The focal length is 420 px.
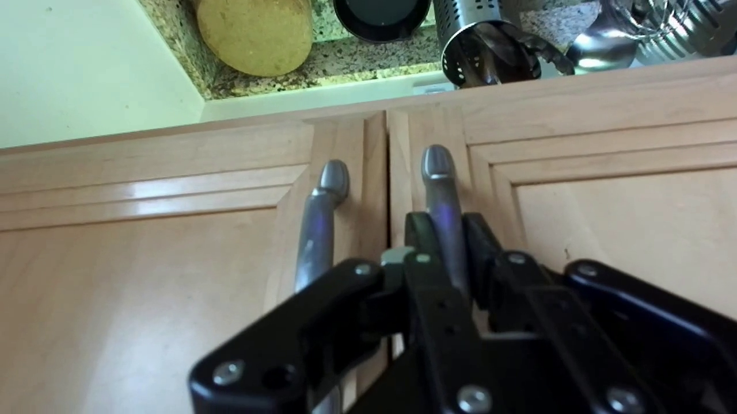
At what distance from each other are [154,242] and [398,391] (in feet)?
0.60

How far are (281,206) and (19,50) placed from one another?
41.4cm

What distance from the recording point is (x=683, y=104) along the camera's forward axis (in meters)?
0.20

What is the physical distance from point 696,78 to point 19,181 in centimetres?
37.6

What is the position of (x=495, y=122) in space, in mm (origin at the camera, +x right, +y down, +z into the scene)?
(64, -44, 216)

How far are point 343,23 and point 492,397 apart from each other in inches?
29.29

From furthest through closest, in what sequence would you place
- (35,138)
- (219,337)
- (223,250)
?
1. (35,138)
2. (223,250)
3. (219,337)

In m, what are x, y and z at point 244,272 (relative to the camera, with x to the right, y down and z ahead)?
(-0.061, 0.031, 0.203)

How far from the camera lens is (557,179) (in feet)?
0.65

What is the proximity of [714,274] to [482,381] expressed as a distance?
0.15 meters

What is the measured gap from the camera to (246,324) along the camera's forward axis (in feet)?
0.62

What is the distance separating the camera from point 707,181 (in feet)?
0.61

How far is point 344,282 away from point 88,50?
0.57 metres

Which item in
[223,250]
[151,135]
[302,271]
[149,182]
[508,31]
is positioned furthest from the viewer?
[508,31]

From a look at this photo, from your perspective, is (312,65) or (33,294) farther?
(312,65)

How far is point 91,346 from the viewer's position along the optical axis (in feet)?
0.65

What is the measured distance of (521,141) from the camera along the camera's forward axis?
209 millimetres

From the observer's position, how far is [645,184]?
0.19 m

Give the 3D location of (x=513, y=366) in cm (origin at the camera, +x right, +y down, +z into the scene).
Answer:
(2.9, 3.3, 8.7)

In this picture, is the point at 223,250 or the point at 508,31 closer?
the point at 223,250

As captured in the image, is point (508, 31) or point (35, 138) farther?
point (508, 31)

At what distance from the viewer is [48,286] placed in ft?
0.72

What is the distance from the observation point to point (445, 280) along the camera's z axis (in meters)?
0.12
